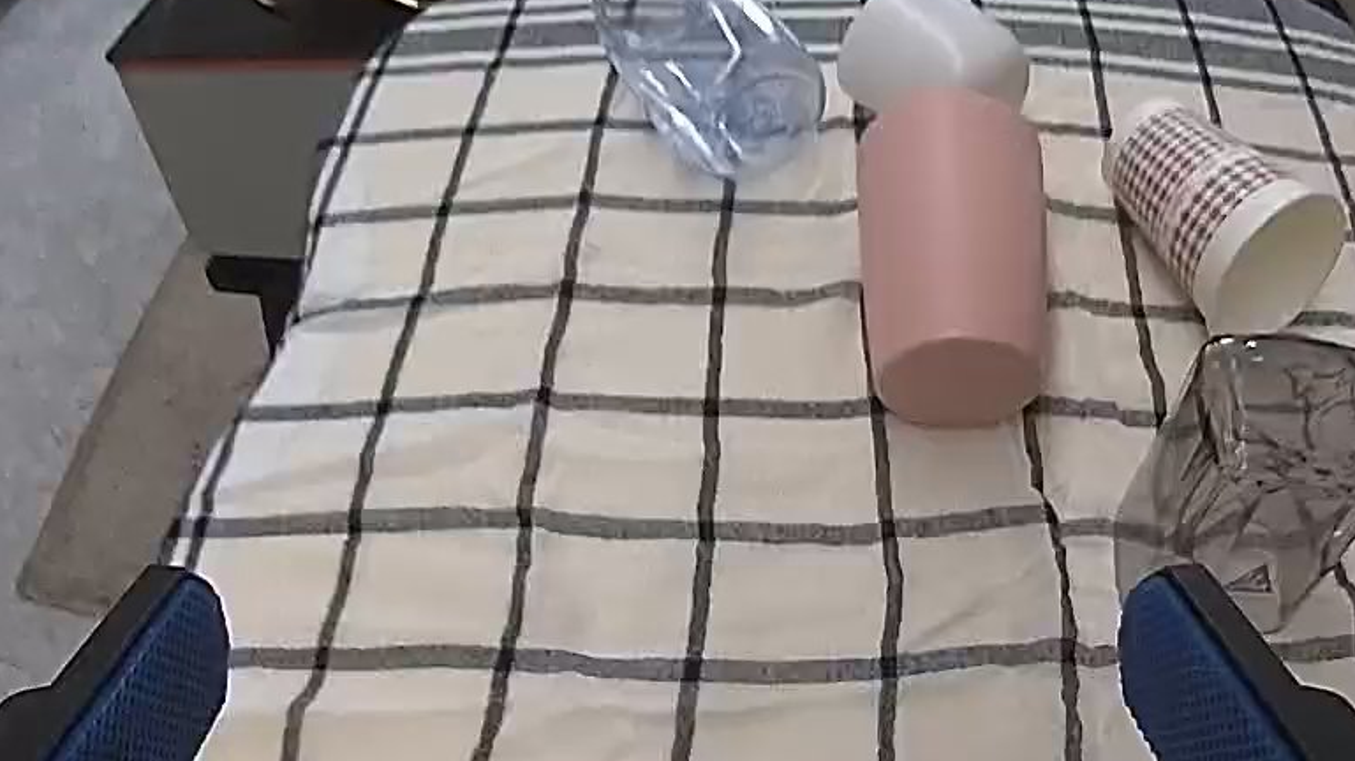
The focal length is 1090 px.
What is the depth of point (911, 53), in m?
0.444
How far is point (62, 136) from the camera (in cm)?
135.3
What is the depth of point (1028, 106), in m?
0.494
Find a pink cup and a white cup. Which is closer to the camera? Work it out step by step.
Pink cup: pixel (954, 205), depth ≈ 36.6 cm
White cup: pixel (915, 37), depth ≈ 44.4 cm
Comparison: 36.6 < 44.4
Answer: pink cup
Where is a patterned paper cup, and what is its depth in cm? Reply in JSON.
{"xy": [1248, 236], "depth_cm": 35.1}
